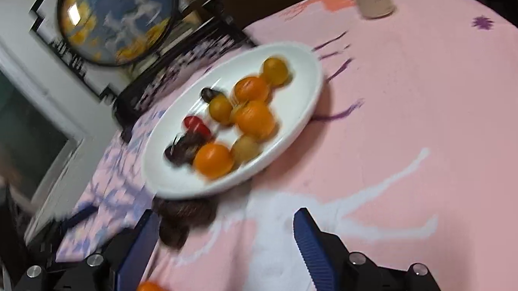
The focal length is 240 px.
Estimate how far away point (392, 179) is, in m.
0.13
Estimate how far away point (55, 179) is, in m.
1.14
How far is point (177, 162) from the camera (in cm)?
26.6
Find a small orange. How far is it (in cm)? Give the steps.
Pixel: (212, 162)
Edges: (204, 175), (224, 145)
Apparent span = √((224 - 204)² + (175 - 145)²) = 36 px
Real span ≈ 3.4 cm
Distance from the camera = focal length × real span / apparent span = 240 × 3.4 / 36 = 22.7 cm
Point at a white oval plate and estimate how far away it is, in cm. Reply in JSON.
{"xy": [293, 102], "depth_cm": 24.6}
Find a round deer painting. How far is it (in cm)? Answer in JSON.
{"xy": [117, 5], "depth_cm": 40.8}
